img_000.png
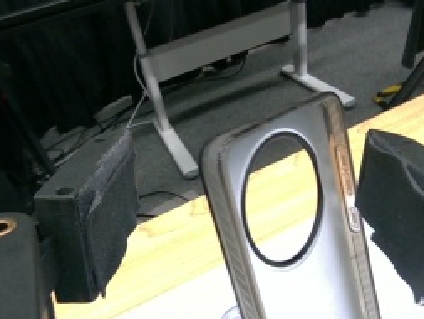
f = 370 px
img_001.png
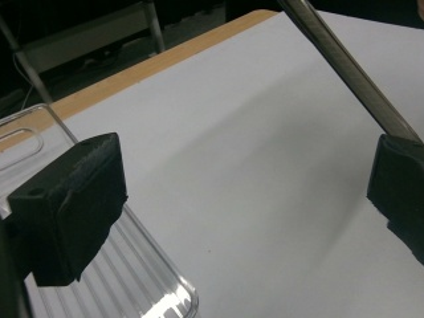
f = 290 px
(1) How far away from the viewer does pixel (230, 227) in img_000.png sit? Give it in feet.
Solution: 0.4 ft
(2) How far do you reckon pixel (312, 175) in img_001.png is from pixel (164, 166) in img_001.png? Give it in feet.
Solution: 0.5 ft
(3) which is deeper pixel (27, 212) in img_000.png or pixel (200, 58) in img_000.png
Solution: pixel (200, 58) in img_000.png
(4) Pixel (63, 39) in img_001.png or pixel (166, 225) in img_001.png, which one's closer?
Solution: pixel (166, 225) in img_001.png
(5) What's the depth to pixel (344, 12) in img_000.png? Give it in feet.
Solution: 7.5 ft
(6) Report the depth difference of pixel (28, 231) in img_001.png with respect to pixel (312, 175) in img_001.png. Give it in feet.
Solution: -0.7 ft
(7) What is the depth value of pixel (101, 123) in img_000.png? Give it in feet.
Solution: 6.3 ft
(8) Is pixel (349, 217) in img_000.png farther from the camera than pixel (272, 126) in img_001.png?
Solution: nope
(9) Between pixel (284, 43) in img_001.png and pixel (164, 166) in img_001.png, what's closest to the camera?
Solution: pixel (164, 166) in img_001.png
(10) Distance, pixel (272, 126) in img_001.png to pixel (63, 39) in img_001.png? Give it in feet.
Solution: 5.2 ft
